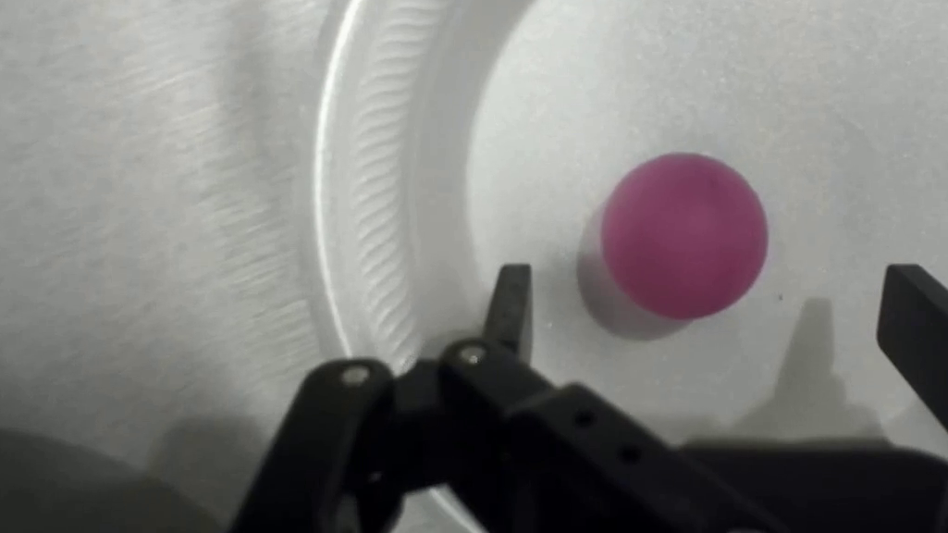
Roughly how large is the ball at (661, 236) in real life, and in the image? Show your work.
True span ≈ 3.8 cm
Opposite edges: (600, 236), (768, 236)
Apparent span = 768 − 600 = 168 px
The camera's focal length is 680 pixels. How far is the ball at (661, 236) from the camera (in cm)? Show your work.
Depth = focal length × true span ÷ apparent span = 680 × 3.8 ÷ 168 = 15.4 cm
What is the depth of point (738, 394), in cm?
18.5
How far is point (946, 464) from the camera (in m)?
0.093
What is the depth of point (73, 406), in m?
0.170
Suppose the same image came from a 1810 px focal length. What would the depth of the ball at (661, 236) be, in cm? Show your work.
Depth = focal length × true span ÷ apparent span = 1810 × 3.8 ÷ 168 = 40.9 cm
